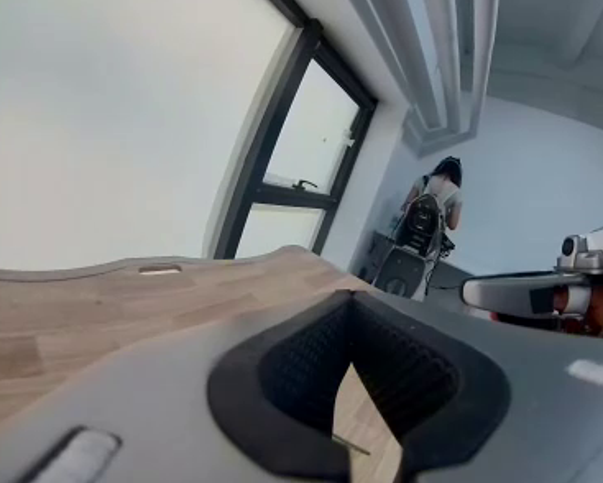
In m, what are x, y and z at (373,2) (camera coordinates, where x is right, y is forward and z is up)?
(0.291, 0.746, 1.061)

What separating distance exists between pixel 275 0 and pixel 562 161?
2784 millimetres

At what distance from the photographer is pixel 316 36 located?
913 mm

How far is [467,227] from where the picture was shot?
83.56 inches

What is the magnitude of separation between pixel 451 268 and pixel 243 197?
1781mm

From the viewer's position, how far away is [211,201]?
1133 mm

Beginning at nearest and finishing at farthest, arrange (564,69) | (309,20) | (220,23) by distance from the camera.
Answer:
(220,23), (309,20), (564,69)

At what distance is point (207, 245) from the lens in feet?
4.080

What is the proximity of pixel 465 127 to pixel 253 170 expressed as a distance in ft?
7.049

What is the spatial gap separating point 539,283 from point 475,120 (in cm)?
224.8

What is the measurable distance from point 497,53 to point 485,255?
7.426ft

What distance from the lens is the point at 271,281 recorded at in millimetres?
815

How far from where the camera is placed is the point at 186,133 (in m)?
0.873

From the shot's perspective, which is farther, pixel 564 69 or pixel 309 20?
pixel 564 69

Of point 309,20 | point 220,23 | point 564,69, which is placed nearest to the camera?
point 220,23

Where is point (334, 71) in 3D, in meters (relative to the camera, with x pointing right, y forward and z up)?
(0.157, 1.147, 0.932)

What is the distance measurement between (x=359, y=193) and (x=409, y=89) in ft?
2.823

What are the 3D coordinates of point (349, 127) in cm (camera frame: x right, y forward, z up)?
(33.1, 162.7, 81.6)

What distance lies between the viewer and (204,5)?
0.613 meters

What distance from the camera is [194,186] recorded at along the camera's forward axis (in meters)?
1.026

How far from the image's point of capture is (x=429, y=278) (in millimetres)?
1748

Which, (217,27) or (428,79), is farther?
(428,79)

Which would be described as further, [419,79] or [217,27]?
[419,79]
